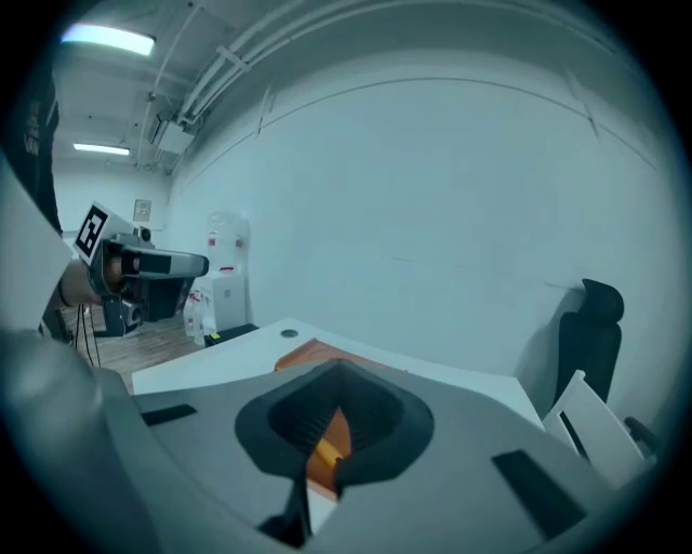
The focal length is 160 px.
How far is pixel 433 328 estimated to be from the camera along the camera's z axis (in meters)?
0.67

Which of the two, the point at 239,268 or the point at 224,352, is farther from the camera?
the point at 239,268

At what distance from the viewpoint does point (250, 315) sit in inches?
49.46

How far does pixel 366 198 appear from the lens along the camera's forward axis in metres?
0.76

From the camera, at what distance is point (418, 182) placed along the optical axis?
643 millimetres

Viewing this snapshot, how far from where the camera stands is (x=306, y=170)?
89.6 centimetres

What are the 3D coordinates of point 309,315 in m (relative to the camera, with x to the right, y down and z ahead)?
(-0.209, 0.222, 0.964)

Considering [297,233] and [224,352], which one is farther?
[297,233]

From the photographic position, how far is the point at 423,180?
634 mm

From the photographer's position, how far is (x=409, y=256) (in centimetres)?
69.9

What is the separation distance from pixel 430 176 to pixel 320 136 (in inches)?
28.53

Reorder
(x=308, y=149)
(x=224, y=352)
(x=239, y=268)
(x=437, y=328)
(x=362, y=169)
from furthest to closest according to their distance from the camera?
(x=239, y=268) > (x=308, y=149) > (x=362, y=169) > (x=437, y=328) > (x=224, y=352)

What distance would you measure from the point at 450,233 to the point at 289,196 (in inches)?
37.37

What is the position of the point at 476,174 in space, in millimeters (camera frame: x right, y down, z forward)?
(577, -456, 527)

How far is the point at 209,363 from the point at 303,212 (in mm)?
870

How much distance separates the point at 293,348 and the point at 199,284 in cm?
122.7

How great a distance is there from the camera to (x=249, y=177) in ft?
3.79

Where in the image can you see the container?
[327, 436]
